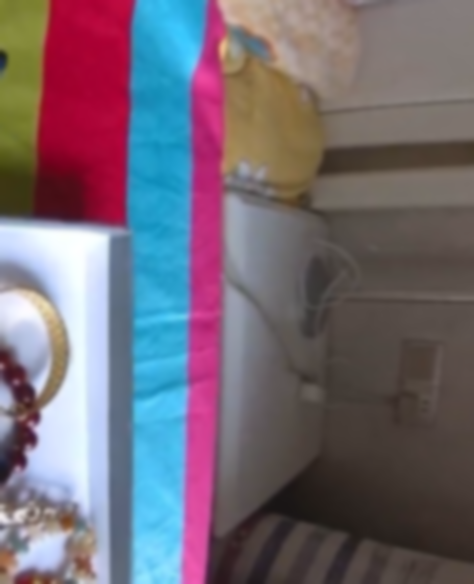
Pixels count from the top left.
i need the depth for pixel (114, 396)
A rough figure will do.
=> Pixel (114, 396) sits about 249 millimetres away.
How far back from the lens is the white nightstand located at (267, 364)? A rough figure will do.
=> About 782 millimetres from the camera.
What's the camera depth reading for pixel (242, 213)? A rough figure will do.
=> 695 millimetres or so.
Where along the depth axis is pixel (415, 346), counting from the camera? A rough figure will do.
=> The depth is 958 millimetres.
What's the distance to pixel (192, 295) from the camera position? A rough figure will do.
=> I'd estimate 343 millimetres.
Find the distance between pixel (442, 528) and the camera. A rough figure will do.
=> About 919 millimetres from the camera.
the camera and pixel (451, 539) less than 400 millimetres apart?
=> No
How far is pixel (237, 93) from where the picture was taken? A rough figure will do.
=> Pixel (237, 93) sits about 718 millimetres away.
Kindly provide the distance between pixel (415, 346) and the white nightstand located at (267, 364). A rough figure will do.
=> Around 364 millimetres.
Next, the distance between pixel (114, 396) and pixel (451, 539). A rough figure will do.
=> Estimated: 982 millimetres.
